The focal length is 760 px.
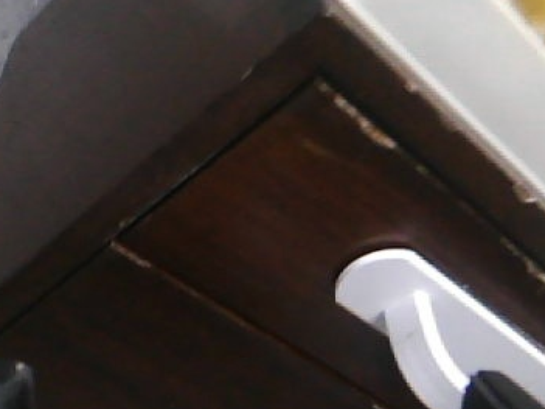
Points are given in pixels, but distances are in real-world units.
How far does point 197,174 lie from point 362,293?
0.066 m

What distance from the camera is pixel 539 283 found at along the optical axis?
0.245 m

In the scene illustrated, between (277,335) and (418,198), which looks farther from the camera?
(277,335)

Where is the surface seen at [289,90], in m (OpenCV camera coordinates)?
(0.004, -0.028, 0.192)

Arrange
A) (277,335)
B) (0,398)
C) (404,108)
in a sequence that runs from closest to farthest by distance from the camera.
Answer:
(0,398), (404,108), (277,335)

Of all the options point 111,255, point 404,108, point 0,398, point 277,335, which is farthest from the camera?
point 277,335

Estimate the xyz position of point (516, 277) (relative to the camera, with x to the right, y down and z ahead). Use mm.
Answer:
(76, 23, 242)

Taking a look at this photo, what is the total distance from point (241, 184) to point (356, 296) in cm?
5.5

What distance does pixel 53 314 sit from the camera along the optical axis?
0.238 metres

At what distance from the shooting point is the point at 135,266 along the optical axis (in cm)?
22.7

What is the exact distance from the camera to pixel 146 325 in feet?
0.801

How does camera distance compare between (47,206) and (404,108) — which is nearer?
(404,108)

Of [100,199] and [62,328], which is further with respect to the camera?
[62,328]

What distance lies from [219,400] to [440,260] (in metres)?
0.095

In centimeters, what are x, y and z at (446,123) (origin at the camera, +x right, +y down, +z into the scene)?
(4.6, -2.1, 20.2)

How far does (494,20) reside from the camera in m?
0.193

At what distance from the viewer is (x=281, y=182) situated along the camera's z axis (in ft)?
0.690

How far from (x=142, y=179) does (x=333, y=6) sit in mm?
69

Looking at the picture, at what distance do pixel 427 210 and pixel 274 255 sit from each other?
0.153 feet

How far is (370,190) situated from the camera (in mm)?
214

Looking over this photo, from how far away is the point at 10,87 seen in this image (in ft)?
1.260

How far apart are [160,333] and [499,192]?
0.113 m

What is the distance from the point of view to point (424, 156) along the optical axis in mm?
208
